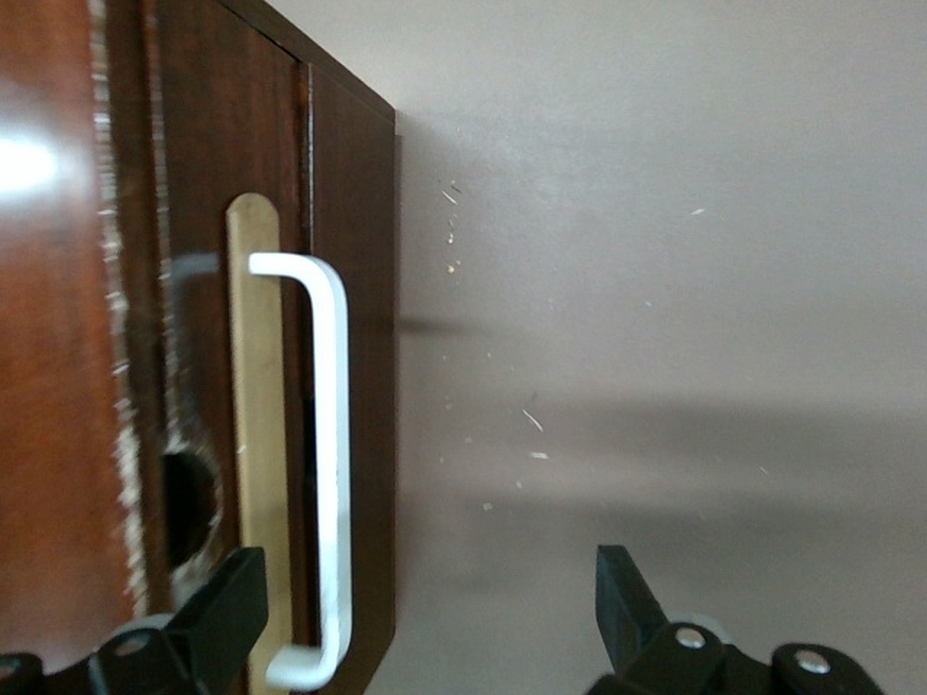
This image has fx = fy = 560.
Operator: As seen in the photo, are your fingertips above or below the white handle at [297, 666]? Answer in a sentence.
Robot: The fingertips appear above the white handle at [297, 666] in the photo.
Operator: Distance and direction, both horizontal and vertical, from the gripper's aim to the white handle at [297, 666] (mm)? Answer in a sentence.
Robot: The horizontal and vertical correction to target the white handle at [297, 666] is 56 millimetres to the left and 63 millimetres down.
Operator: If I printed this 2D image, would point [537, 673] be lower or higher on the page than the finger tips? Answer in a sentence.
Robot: In the 2D image, point [537, 673] appears lower than the finger tips.
